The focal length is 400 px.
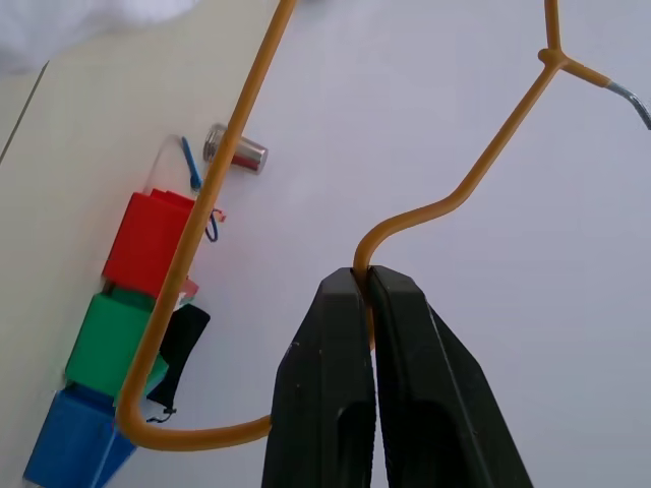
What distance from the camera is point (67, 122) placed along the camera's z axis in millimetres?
293

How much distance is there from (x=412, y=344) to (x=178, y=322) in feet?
1.952

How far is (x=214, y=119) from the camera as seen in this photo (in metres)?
0.604

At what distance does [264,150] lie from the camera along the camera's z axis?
632mm

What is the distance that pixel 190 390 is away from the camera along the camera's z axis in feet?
2.032

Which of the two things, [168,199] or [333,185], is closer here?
[168,199]

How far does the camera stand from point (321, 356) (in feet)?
0.209

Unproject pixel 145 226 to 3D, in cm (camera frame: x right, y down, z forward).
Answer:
(-19.2, -2.0, 43.9)

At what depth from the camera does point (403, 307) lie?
0.240 ft

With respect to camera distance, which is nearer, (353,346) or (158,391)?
(353,346)

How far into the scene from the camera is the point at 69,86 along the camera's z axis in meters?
0.282

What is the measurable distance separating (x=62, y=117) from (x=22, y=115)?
36 millimetres

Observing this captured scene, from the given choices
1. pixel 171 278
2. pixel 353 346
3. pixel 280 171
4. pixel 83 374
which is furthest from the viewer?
pixel 280 171

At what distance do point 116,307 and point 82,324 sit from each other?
4.3cm

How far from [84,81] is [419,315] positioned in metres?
0.323

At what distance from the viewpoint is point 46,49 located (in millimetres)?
190

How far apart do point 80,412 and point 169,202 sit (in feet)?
0.828

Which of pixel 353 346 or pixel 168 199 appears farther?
pixel 168 199

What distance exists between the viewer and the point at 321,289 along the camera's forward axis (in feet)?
0.271

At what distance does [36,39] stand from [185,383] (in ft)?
1.778

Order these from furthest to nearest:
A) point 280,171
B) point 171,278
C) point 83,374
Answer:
point 280,171, point 83,374, point 171,278

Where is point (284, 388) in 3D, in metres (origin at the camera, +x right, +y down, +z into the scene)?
(-0.006, 0.022, 0.062)

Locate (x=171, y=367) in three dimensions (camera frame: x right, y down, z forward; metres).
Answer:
(-0.223, 0.184, 0.597)
